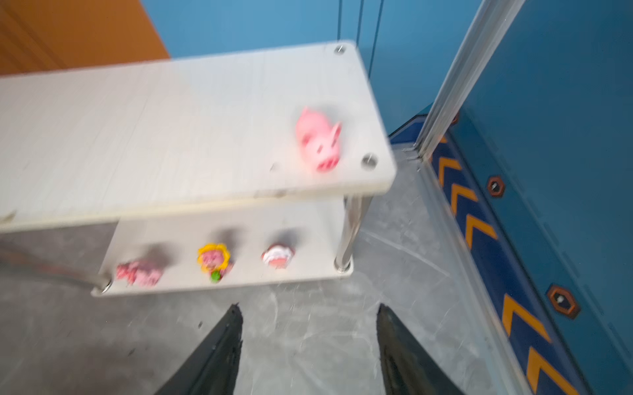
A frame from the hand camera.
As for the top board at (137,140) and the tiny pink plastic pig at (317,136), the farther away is the top board.
